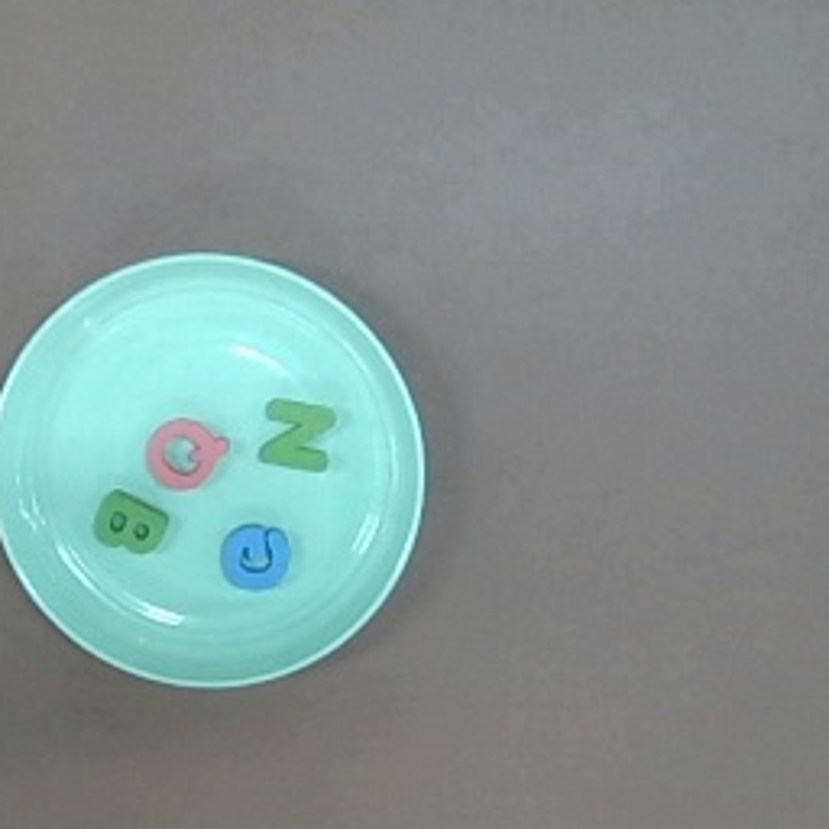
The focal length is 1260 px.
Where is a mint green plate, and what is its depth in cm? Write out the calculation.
Pixel: (208, 471)
Edges: (207, 257), (207, 684)
Size in pixels = 684 - 257 = 427 px
Physical size ~ 19.6 cm
Distance from the camera = focal length * physical size / size in pixels = 1260 * 19.6 / 427 = 57.8 cm
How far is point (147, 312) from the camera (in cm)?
57.2
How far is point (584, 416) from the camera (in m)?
0.581
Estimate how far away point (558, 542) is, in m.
0.594
